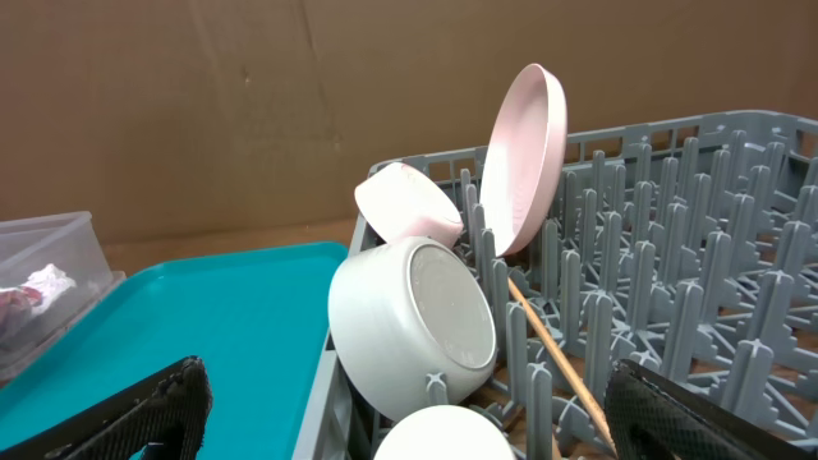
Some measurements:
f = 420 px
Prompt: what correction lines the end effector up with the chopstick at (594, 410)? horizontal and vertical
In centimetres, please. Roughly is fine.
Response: 11 cm to the right, 12 cm down

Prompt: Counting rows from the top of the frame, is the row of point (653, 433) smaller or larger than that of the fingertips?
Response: larger

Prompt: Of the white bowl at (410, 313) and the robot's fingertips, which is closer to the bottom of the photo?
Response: the robot's fingertips

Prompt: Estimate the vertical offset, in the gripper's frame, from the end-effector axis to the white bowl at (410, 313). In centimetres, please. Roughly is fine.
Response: 6 cm down

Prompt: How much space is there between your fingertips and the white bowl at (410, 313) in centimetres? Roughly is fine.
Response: 12 cm

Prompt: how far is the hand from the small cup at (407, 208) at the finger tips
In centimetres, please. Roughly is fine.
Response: 29 cm

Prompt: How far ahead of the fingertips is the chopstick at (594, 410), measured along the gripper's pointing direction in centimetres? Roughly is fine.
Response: 10 cm

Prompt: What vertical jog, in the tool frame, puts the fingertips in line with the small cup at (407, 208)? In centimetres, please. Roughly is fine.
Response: 7 cm down

